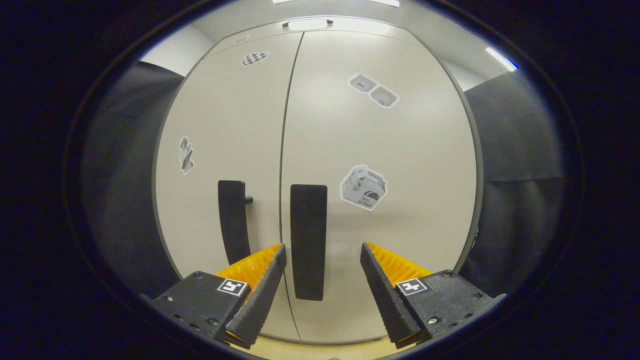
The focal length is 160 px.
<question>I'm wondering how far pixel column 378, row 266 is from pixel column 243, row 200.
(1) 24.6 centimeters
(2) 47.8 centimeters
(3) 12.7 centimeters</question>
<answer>3</answer>
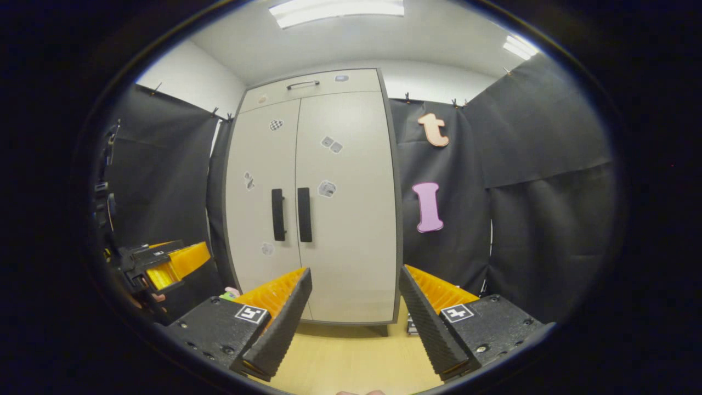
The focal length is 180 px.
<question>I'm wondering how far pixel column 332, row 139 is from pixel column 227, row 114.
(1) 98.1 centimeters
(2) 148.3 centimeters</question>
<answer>2</answer>
